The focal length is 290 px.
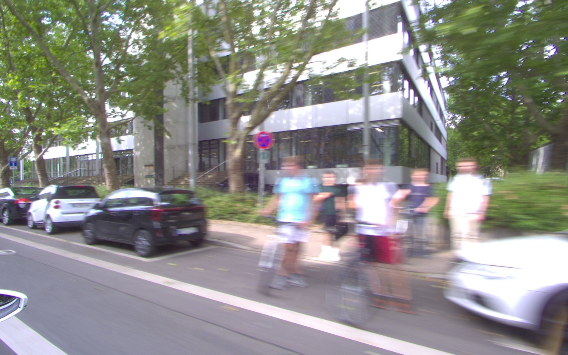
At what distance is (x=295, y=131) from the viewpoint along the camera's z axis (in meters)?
23.9

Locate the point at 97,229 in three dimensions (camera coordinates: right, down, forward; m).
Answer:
(-4.69, 1.12, 7.28)

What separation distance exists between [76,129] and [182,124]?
10435mm

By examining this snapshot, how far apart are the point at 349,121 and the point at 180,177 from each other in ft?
45.7

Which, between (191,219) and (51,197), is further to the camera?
(51,197)

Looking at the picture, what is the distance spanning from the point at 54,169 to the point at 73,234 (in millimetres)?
51557

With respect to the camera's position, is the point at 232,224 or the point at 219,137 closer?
the point at 232,224

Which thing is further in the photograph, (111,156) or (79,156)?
(79,156)

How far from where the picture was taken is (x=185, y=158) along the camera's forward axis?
82.0ft

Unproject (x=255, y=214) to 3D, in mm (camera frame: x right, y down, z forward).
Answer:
(-966, 1025, 9850)

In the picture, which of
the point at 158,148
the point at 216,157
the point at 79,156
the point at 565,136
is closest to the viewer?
the point at 565,136

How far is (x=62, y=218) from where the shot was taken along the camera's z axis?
29.9 feet

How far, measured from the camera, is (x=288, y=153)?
1008 inches

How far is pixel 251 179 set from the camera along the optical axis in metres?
26.3

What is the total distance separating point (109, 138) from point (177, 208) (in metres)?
11.6

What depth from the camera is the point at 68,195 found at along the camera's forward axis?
933cm

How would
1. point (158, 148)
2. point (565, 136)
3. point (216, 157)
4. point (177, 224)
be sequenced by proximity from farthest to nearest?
point (216, 157) > point (158, 148) > point (565, 136) > point (177, 224)

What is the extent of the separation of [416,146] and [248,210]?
20.6 metres

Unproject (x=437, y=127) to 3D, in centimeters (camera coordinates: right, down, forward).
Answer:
(2273, -800, 4314)

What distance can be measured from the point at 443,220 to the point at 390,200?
377 centimetres

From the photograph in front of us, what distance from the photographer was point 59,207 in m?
9.11

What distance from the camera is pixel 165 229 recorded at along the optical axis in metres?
6.23

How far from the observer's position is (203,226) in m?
7.06
